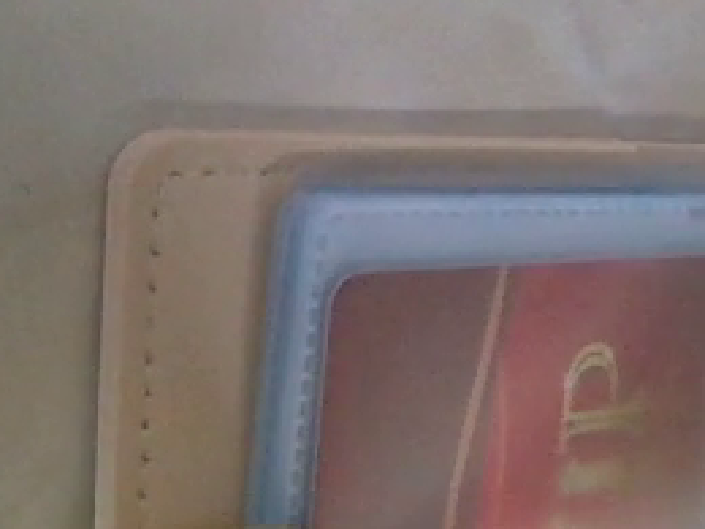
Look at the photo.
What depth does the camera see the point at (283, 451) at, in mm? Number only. 97
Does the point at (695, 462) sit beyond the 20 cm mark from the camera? no
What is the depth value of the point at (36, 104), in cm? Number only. 8.1
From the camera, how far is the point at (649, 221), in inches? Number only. 4.7
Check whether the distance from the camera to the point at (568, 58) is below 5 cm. no
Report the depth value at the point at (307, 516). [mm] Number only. 99
